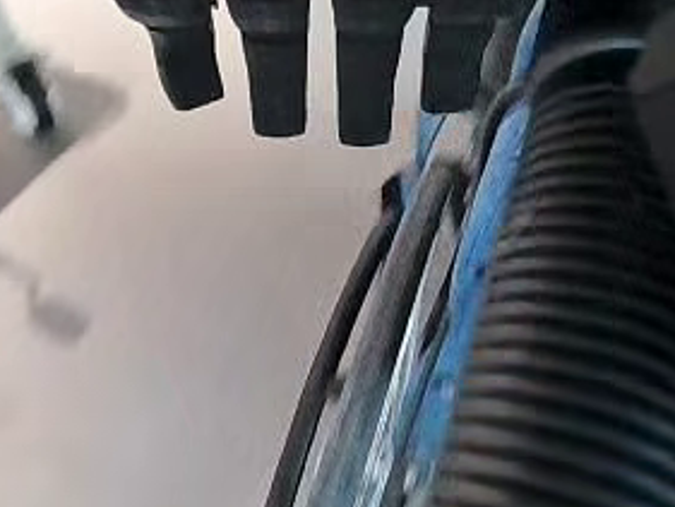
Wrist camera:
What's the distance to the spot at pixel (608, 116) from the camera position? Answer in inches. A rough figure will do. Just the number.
3
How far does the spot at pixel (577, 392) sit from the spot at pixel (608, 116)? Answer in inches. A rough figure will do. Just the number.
1
